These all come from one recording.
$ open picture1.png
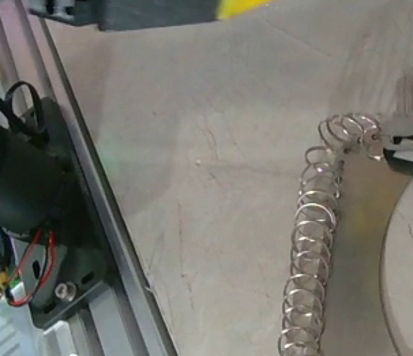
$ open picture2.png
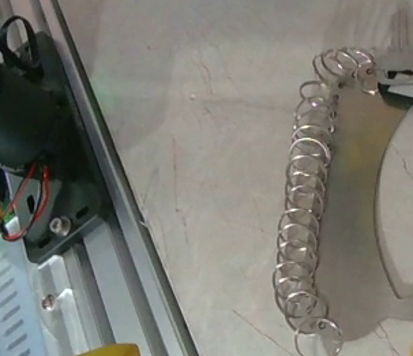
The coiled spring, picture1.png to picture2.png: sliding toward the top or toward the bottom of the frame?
toward the top

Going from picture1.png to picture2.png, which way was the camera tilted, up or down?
down

